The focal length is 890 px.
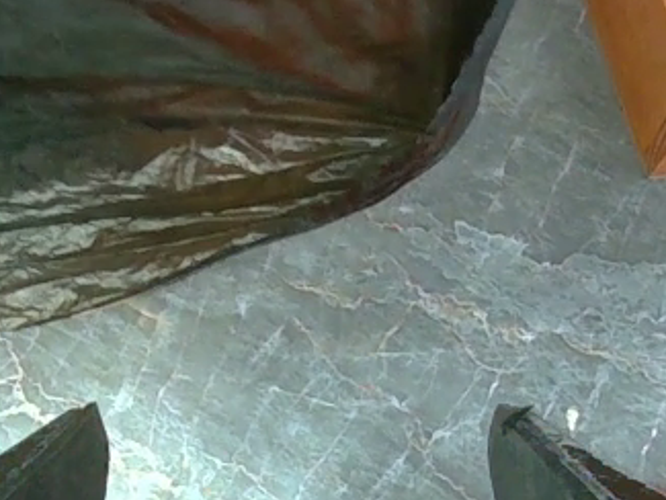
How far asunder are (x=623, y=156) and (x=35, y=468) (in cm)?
18.7

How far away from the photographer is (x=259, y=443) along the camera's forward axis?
0.23 m

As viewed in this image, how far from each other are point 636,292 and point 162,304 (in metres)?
0.13

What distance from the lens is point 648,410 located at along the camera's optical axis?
22.5 centimetres

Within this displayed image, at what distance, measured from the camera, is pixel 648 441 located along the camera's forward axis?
0.729 feet

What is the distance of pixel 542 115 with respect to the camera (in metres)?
0.25

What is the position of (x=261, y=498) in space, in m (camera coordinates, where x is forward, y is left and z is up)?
(0.227, 0.019, -0.065)

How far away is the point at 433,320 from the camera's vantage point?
0.24 meters

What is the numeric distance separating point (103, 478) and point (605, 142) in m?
0.17

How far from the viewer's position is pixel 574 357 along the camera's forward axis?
0.23 meters

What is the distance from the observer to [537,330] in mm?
233

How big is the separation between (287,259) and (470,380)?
0.06 metres

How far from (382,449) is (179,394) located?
5.7 cm

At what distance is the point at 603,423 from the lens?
0.737 ft

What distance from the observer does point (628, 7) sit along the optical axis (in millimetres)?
228

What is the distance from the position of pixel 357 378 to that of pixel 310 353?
0.01 m

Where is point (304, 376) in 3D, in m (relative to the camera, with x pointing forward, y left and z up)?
(0.236, 0.008, -0.034)

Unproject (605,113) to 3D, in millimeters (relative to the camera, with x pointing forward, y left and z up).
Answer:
(250, -75, 37)
